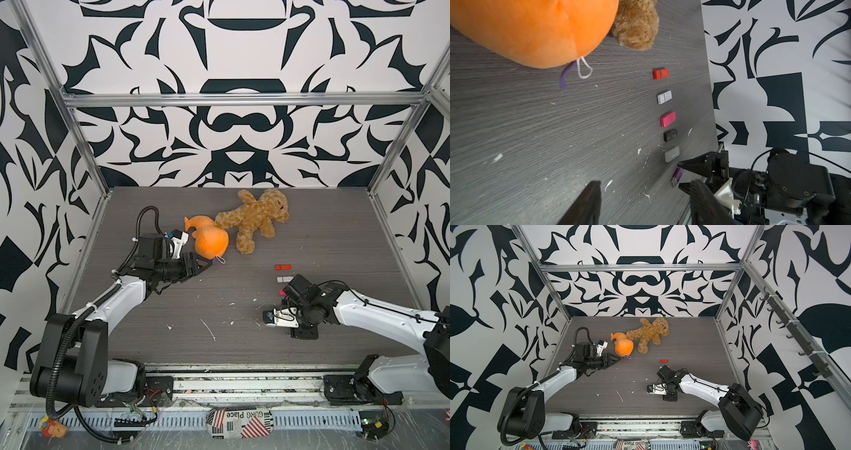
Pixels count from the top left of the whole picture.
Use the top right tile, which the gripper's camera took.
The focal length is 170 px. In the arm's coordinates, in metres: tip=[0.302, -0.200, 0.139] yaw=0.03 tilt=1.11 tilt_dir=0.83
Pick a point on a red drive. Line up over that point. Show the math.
Red drive: pixel (660, 74)
Where the gripper would land: (539, 168)
Offset right in the picture ≈ 0.216 m
Offset up in the picture ≈ 0.147 m
Picture right, in the arm's axes = (cos(yaw), sin(yaw)) = (cos(0.03), sin(0.03)) = (1.000, 0.030)
Picture up, in the arm's axes = (-sin(yaw), cos(yaw)) = (-0.030, 1.000)
Move = offset right × picture right + offset up × picture up = 0.216 × (1.000, 0.030) + 0.147 × (-0.030, 1.000) = (0.212, 0.153) m
New position = tip + move = (0.302, -0.200) + (0.212, 0.153) = (0.514, -0.047) m
Length of the move = √(0.212² + 0.153²) = 0.261 m
Lined up before the move (within 0.02 m)? 0.261 ≥ 0.02, so no
